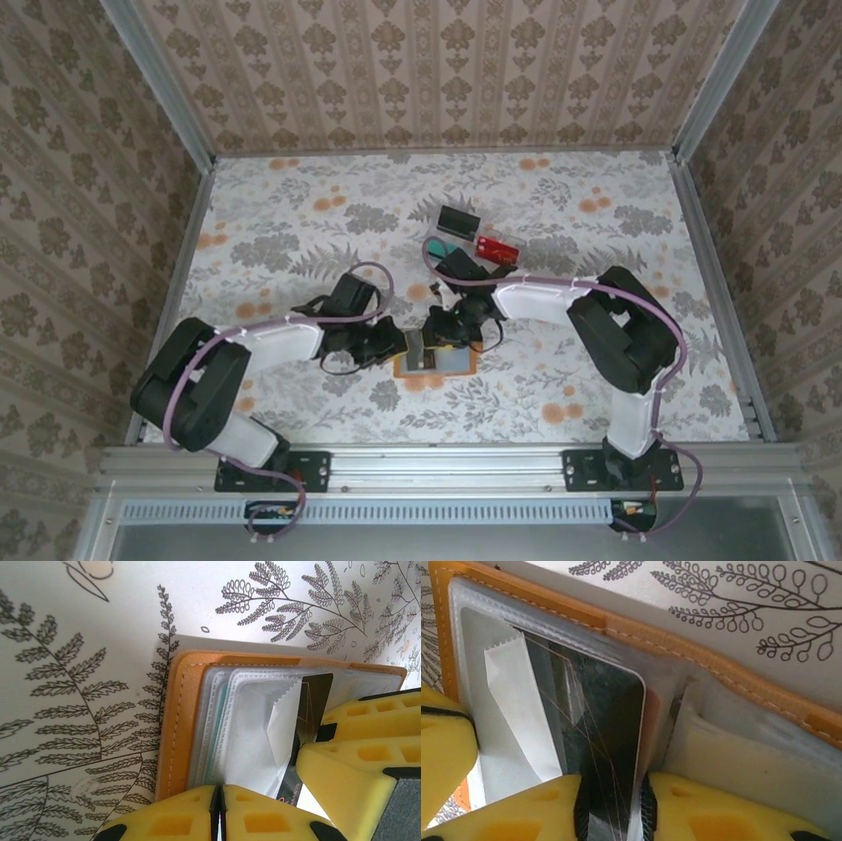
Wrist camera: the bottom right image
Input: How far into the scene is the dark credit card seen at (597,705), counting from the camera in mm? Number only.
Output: 82
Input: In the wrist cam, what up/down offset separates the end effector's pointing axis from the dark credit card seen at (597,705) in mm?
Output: up by 25
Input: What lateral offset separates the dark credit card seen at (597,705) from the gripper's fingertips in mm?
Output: left by 4
